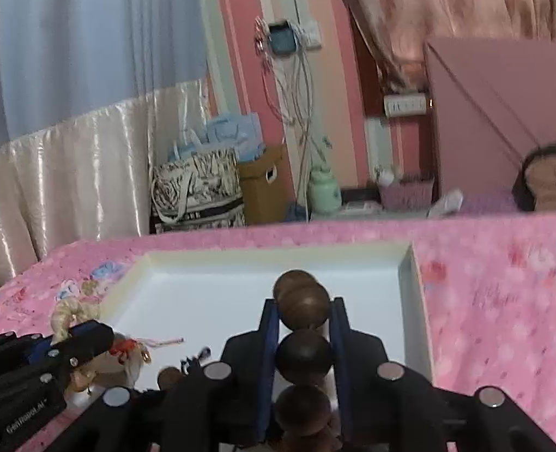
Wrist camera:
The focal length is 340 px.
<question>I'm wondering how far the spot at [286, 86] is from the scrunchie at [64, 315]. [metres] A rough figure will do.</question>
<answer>about 1.10 metres</answer>
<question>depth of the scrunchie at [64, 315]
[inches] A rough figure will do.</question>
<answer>about 7 inches</answer>
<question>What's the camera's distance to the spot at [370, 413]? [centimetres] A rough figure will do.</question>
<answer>about 6 centimetres</answer>
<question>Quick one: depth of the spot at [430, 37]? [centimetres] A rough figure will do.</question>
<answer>about 87 centimetres</answer>
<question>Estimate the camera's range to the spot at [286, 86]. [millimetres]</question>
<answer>about 1125 millimetres</answer>
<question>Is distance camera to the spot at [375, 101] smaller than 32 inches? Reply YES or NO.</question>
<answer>NO</answer>
